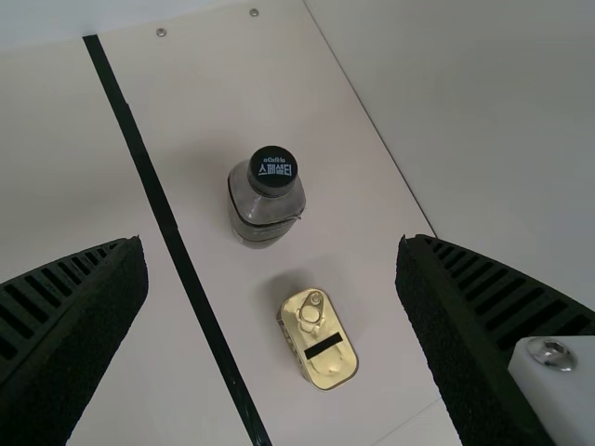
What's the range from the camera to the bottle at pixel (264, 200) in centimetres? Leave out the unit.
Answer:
30.7
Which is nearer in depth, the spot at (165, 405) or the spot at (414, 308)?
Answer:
spot at (414, 308)
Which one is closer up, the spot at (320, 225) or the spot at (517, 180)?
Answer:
spot at (517, 180)
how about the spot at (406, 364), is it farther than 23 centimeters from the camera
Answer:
Yes.
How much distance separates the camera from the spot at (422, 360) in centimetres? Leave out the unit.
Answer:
43.8
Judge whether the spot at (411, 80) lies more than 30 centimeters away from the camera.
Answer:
Yes.
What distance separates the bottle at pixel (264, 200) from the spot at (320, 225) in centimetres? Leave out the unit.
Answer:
16.8
